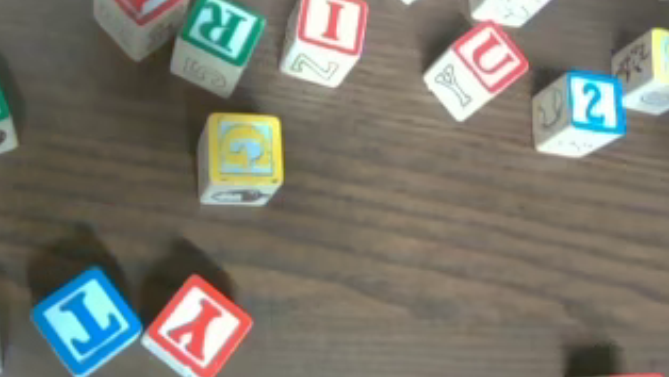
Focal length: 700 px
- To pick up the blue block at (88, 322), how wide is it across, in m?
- A gripper closing on the blue block at (88, 322) needs an opening of about 0.030 metres.
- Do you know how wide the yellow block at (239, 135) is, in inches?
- The physical width of the yellow block at (239, 135) comes out to 1.2 inches.
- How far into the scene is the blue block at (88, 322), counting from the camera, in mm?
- From where the picture was taken, the blue block at (88, 322) is about 251 millimetres away.
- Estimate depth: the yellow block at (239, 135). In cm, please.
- Relative to the camera, the yellow block at (239, 135) sits at a depth of 28.1 centimetres.
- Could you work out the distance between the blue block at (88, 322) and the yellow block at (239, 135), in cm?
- The straight-line distance between the blue block at (88, 322) and the yellow block at (239, 135) is 9.5 centimetres.
